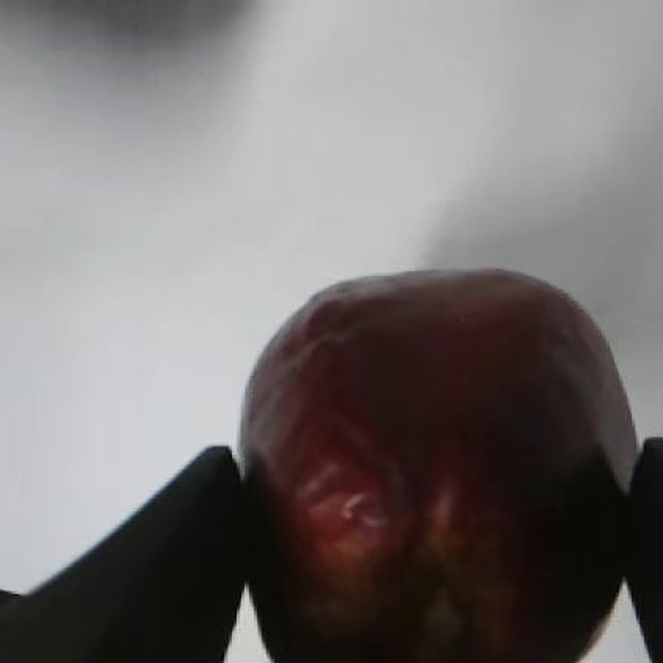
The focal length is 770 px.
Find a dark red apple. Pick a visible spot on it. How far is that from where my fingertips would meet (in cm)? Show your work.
Where the fingertips would meet: pixel (441, 508), depth ≈ 12.1 cm
Dark red apple: pixel (439, 439), depth ≈ 9.5 cm
Ahead = object depth - fingertip depth = 9.5 - 12.1 = -2.6 cm
Right of the fingertips ≈ 0.0 cm
Down from the fingertips ≈ -1.4 cm
Straight-line distance = sqrt(ahead^2 + right^2 + down^2) = sqrt((-2.6)^2 + 0.0^2 + (-1.4)^2) = 3.0 cm
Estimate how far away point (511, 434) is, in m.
0.098
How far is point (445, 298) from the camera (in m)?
0.114
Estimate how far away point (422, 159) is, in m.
0.235
